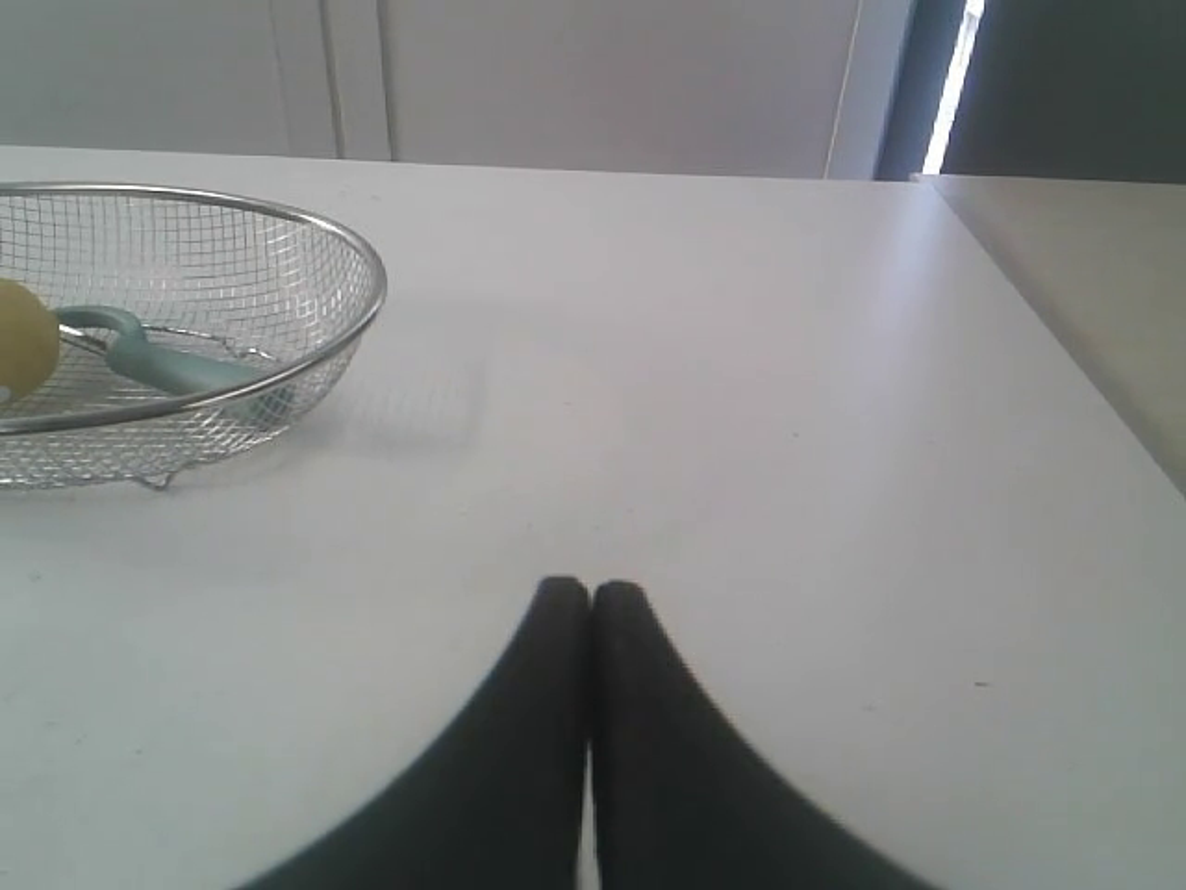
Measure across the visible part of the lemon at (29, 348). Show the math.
Actual size ≈ 4.5 cm
Edge pixels: (29, 292), (29, 394)
Apparent size = 394 - 292 = 102 px
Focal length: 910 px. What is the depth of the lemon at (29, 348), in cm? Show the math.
Depth = focal length * actual size / apparent size = 910 * 4.5 / 102 = 40.1 cm
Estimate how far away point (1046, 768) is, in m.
0.283
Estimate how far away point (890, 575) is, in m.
0.350
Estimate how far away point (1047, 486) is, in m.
0.396
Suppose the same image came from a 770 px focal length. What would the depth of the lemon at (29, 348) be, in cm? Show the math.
Depth = focal length * actual size / apparent size = 770 * 4.5 / 102 = 34.0 cm
